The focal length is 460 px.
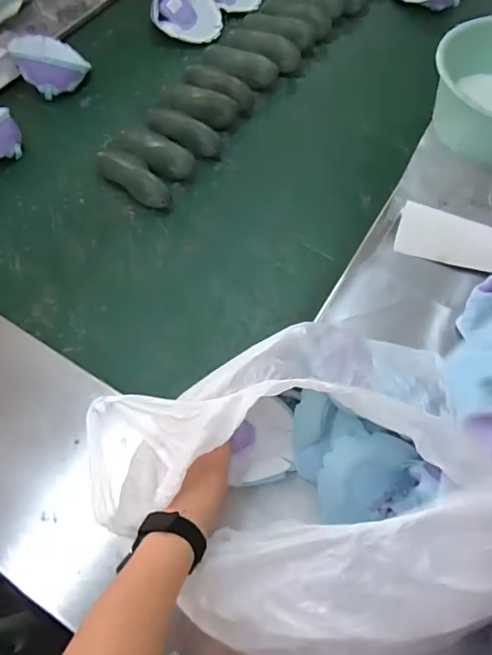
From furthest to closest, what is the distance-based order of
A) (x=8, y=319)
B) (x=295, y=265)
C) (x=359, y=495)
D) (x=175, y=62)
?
(x=175, y=62)
(x=295, y=265)
(x=8, y=319)
(x=359, y=495)

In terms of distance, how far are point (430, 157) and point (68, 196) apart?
660 millimetres

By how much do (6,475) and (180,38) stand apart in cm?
94.2

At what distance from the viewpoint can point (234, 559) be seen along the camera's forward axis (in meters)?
0.463

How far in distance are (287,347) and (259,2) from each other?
965mm

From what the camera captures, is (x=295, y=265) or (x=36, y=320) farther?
(x=295, y=265)

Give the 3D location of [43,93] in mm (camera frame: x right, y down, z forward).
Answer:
(-395, -457, 895)

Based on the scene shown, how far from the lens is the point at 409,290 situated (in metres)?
0.719

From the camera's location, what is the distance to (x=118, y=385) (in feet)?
2.134

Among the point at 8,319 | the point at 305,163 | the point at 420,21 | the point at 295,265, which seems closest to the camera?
the point at 8,319

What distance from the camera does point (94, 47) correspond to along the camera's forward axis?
99.3 cm

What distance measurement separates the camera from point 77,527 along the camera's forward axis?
0.568 m

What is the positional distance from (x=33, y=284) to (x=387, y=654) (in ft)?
2.228

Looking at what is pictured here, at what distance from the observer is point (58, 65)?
89.2 cm

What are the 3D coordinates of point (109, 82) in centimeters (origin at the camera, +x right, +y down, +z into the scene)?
(-28.4, -51.3, 95.8)

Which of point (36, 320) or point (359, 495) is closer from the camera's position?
point (359, 495)

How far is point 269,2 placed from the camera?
1056 millimetres

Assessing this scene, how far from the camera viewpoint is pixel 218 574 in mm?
470

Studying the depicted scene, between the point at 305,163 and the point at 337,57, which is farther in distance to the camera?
the point at 337,57

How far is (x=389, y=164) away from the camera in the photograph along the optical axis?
87.9 centimetres

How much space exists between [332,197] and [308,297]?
0.221 metres

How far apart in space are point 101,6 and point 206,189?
0.557 m

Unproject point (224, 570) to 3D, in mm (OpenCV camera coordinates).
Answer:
(-22, 247, 466)
